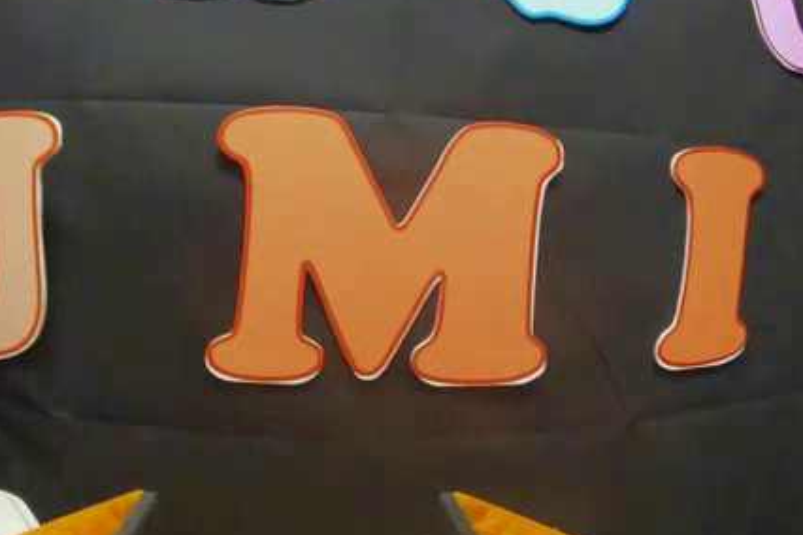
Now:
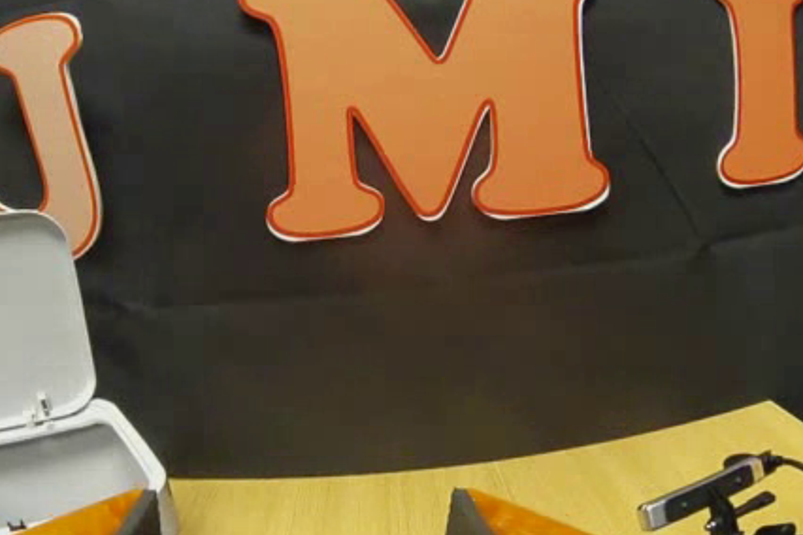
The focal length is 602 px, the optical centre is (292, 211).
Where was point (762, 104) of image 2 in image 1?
[707, 291]
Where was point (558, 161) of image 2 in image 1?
[499, 336]
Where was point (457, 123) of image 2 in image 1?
[406, 290]
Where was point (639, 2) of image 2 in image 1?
[602, 184]
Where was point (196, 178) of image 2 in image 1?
[141, 301]
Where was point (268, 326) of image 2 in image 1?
[184, 456]
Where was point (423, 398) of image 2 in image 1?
out of view
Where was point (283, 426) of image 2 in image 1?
out of view
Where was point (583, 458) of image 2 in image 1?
out of view
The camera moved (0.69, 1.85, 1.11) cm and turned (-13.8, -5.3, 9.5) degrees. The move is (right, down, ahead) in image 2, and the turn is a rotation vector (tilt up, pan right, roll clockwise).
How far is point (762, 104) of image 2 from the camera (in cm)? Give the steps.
Same point in image 1: (707, 291)
Lens distortion: too large to triangulate
Estimated depth ≈ 57.0 cm
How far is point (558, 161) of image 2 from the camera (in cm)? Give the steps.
Same point in image 1: (499, 336)
Lens distortion: too large to triangulate
Estimated depth ≈ 61.5 cm
